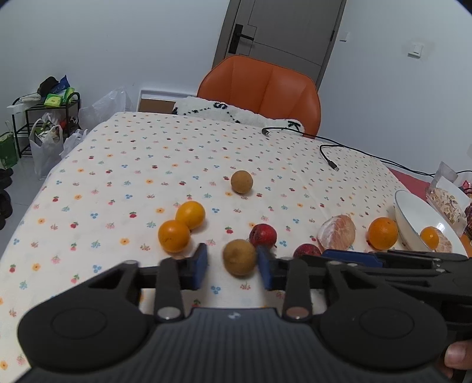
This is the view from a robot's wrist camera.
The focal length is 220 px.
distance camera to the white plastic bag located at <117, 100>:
1182 millimeters.
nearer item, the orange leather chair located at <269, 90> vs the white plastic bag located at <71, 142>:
The orange leather chair.
